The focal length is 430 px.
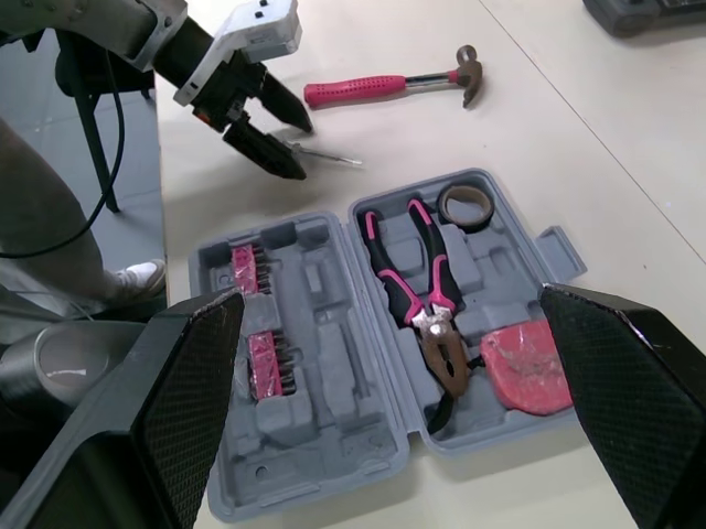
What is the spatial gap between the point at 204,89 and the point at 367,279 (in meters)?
0.188

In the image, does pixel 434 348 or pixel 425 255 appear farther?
pixel 425 255

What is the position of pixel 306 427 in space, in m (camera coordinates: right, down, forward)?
(-0.029, 0.099, 0.267)

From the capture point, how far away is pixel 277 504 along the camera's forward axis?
0.248 meters

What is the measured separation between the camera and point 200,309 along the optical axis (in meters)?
0.081

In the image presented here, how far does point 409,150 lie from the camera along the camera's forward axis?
0.394 meters

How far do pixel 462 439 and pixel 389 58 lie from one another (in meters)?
0.391

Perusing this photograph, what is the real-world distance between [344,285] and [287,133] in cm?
19.3

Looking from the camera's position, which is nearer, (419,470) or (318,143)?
(419,470)

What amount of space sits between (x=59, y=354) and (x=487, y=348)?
1.216 ft

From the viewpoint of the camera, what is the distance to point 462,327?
28.7 centimetres

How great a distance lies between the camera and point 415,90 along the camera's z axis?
1.431 feet

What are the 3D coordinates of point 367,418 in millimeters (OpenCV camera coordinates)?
(9, 94, 267)

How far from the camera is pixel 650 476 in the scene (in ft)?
0.218

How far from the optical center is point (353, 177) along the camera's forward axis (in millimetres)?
385

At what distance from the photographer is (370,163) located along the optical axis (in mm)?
391

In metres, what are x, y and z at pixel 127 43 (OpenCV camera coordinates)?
(-0.162, -0.161, 0.309)

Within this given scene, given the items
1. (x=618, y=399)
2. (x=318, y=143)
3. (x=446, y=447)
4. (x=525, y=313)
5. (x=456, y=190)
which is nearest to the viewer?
(x=618, y=399)

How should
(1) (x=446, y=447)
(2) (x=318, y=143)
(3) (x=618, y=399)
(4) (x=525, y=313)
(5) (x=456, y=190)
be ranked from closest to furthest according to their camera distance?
1. (3) (x=618, y=399)
2. (1) (x=446, y=447)
3. (4) (x=525, y=313)
4. (5) (x=456, y=190)
5. (2) (x=318, y=143)

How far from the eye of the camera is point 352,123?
1.385ft

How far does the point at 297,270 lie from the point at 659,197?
0.292 metres

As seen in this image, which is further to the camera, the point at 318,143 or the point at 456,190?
the point at 318,143

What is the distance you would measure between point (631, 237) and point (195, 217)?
0.357 meters
